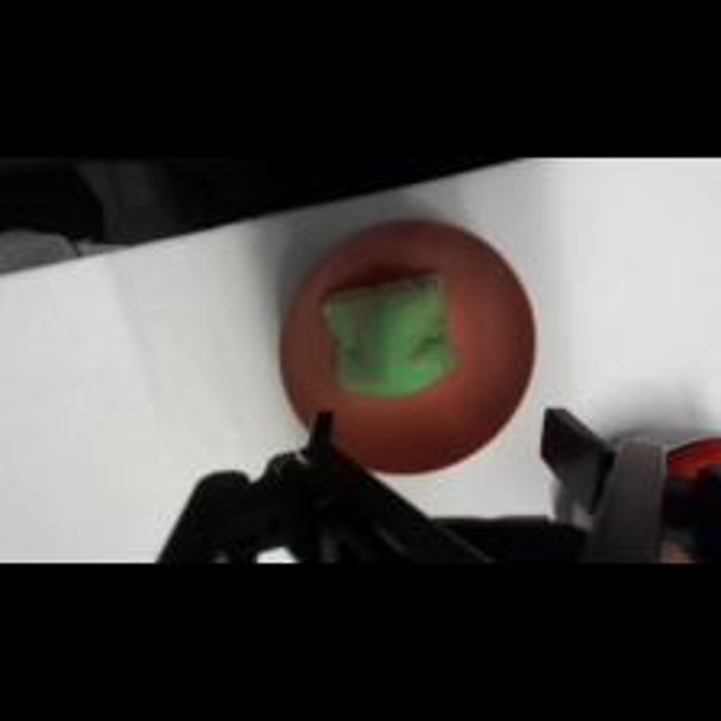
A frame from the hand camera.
Find the distance between the green triangle seen at x=387, y=336 and the camera. -> approx. 27.7 cm
Find the distance between the pink bowl seen at x=484, y=410 and the camera. -> approx. 29.3 cm
For a two-finger grasp, how wide is the green triangle seen at x=387, y=336? -> approx. 8.5 cm
From the green triangle seen at x=387, y=336, how far is the pink bowl seen at x=484, y=410? -> approx. 9.3 cm
